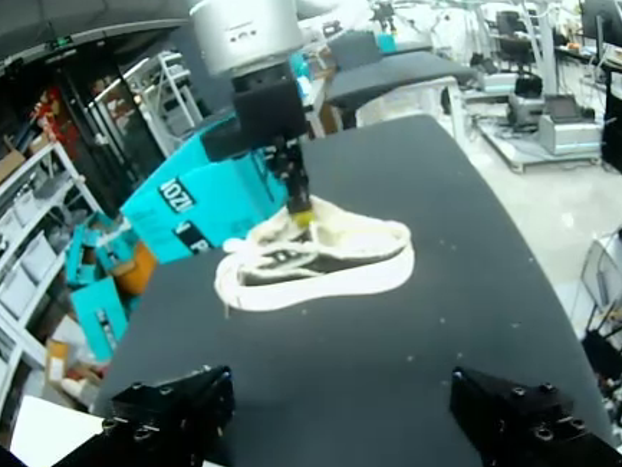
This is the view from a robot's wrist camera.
Q1. In the actual world, the point at x=548, y=138 is how far from the point at x=398, y=308 (cm)? Answer in a sentence.
A1. From the point at x=548, y=138 to the point at x=398, y=308 it is 196.3 cm.

Q2. Depth estimate for the point at x=168, y=280, please. Report lengths in cm. Answer in a sentence.
A2. The point at x=168, y=280 is at a depth of 55.3 cm.

Q3. Estimate the camera's range to the point at x=548, y=138. Report lengths in cm. Answer in a sentence.
A3. The picture puts the point at x=548, y=138 at a depth of 146.0 cm.

Q4. Say which is nearer to the lens: the point at x=593, y=206 or the point at x=193, y=71. Answer in a sentence.
A4. Of the point at x=593, y=206 and the point at x=193, y=71, the lower depth value goes to the point at x=593, y=206.

Q5. What's the distance to the point at x=351, y=430 from the camera position (cm)? Answer in a sentence.
A5. The depth at the point at x=351, y=430 is 22.8 cm.

Q6. Please tell me the depth of the point at x=138, y=91 as seen from the camera. Report lengths in cm. Answer in a sentence.
A6. The depth of the point at x=138, y=91 is 357.6 cm.

Q7. Looking at this photo, what's the depth of the point at x=398, y=308 (cm)? Answer in a sentence.
A7. The camera is separated from the point at x=398, y=308 by 31.6 cm.

Q8. What's the 3D distance the point at x=138, y=91 to the point at x=168, y=280 (cm)? Answer in a sentence.
A8. The distance of the point at x=138, y=91 from the point at x=168, y=280 is about 438.7 cm.

